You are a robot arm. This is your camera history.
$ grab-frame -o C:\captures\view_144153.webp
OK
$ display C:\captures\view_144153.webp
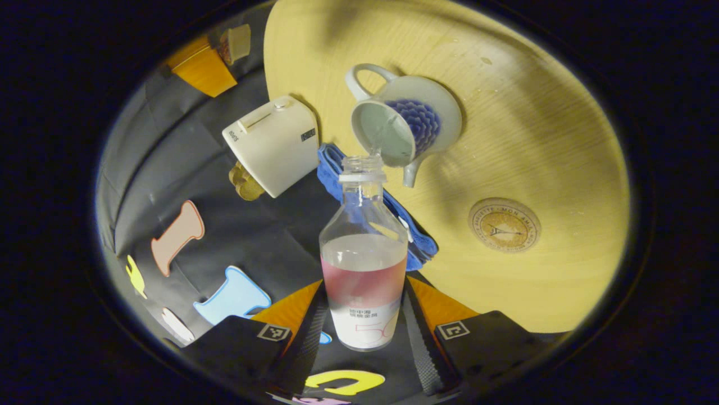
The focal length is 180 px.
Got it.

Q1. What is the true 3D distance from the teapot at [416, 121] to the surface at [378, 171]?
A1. Estimated: 5.0cm.

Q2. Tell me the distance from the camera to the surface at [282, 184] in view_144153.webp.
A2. Close to 38.1cm.

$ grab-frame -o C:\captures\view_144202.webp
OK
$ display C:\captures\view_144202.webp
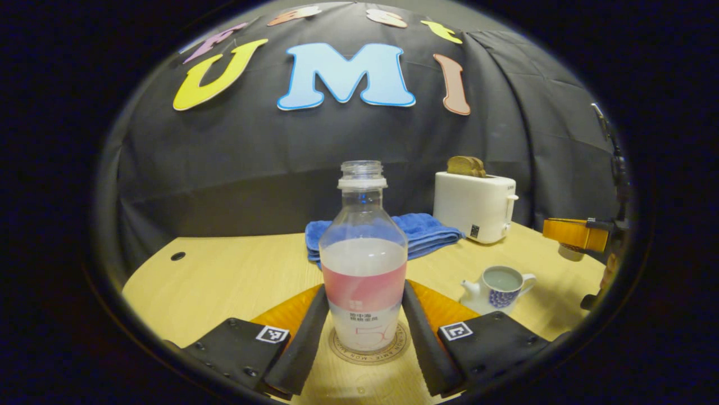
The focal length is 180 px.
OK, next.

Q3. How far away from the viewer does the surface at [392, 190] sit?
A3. Approximately 47.7cm.

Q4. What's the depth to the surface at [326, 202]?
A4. 45.8cm or so.

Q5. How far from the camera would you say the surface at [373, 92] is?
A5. About 39.1cm.

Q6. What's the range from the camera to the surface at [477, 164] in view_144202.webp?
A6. The surface at [477, 164] in view_144202.webp sits about 36.4cm away.

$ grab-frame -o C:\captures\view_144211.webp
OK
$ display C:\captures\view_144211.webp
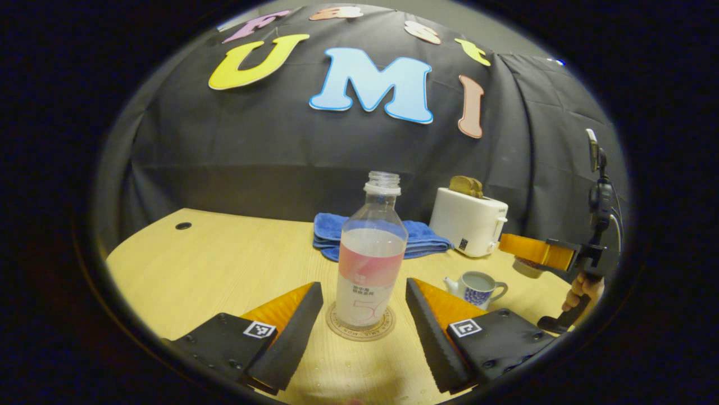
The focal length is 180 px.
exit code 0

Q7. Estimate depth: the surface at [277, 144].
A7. Depth: 44.2cm.

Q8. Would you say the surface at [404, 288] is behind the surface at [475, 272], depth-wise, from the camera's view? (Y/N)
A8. Y

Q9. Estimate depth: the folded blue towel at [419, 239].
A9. Somewhere near 42.4cm.

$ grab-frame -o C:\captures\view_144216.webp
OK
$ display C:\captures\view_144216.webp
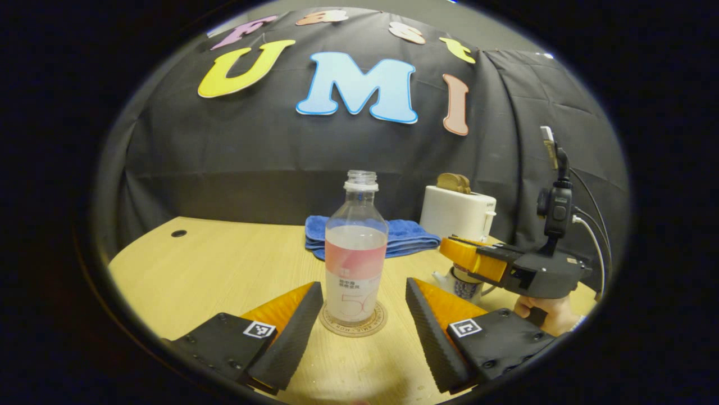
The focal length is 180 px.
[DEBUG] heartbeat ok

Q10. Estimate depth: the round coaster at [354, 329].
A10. Looks like 17.4cm.

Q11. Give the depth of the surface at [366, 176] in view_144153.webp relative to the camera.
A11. Maybe 10.2cm.

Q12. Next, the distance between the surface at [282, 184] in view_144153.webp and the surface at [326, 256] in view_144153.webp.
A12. Roughly 33.0cm in a straight line.

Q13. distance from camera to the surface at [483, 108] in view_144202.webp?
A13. 45.0cm.

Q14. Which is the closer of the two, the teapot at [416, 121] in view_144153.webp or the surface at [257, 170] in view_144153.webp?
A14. The teapot at [416, 121] in view_144153.webp sits closer.

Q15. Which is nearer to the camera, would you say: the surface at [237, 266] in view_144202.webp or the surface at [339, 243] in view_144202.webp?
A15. The surface at [339, 243] in view_144202.webp is closer.

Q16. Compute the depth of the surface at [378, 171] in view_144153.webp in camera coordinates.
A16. It's about 10.6cm away.

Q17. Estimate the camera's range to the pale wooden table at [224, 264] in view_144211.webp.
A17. Around 26.3cm.

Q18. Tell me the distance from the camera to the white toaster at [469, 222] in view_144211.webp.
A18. Somewhere near 39.6cm.

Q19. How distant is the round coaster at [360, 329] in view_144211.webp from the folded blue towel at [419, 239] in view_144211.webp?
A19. It's about 30.1cm.

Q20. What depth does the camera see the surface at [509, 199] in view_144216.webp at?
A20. Around 63.0cm.

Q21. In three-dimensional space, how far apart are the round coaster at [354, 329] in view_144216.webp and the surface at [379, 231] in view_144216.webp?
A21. roughly 15.2cm

